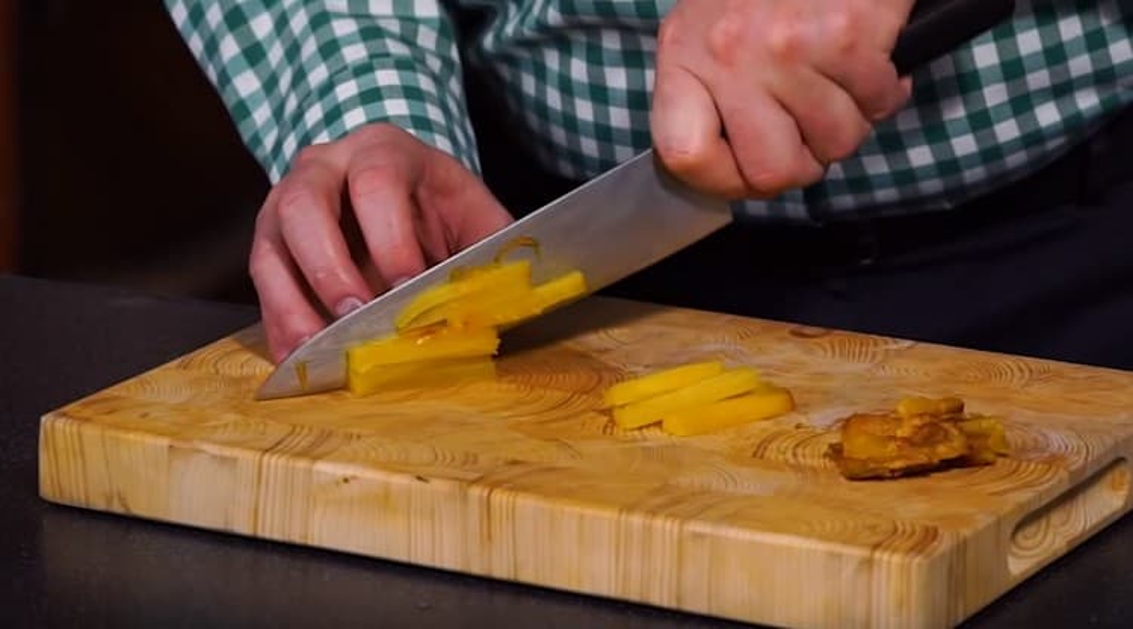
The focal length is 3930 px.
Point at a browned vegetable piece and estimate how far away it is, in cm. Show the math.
Position in the image: (916, 440)
Endpoints: (830, 448), (1003, 431)
Apparent size = sqrt((1003 - 830)^2 + (448 - 431)^2) = 174 px
Actual size ≈ 6.0 cm
Distance = focal length * actual size / apparent size = 3930 * 6.0 / 174 = 135.5 cm
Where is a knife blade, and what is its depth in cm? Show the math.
Position in the image: (565, 241)
Endpoints: (257, 395), (719, 200)
Apparent size = sqrt((719 - 257)^2 + (395 - 200)^2) = 501 px
Actual size ≈ 18.8 cm
Distance = focal length * actual size / apparent size = 3930 * 18.8 / 501 = 147.5 cm
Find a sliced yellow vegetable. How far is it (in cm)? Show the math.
Position in the image: (508, 304)
Endpoints: (420, 321), (585, 286)
Apparent size = sqrt((585 - 420)^2 + (321 - 286)^2) = 169 px
Actual size ≈ 6.3 cm
Distance = focal length * actual size / apparent size = 3930 * 6.3 / 169 = 146.5 cm
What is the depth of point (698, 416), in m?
1.390
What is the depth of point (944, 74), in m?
1.573
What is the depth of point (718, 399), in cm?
139.7
